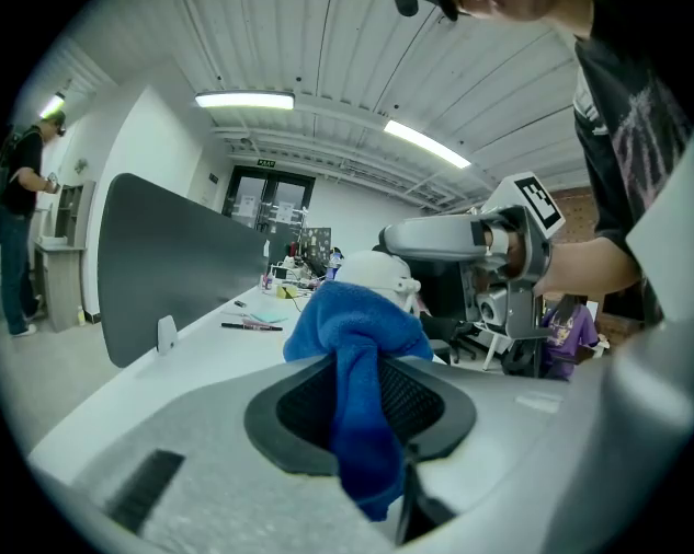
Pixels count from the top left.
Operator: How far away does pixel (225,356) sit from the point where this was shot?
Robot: Around 24.2cm
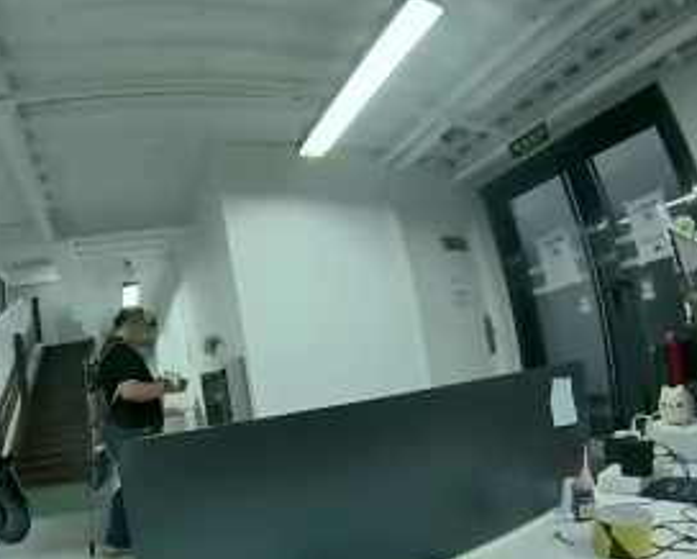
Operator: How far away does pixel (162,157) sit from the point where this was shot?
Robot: Around 276.9cm
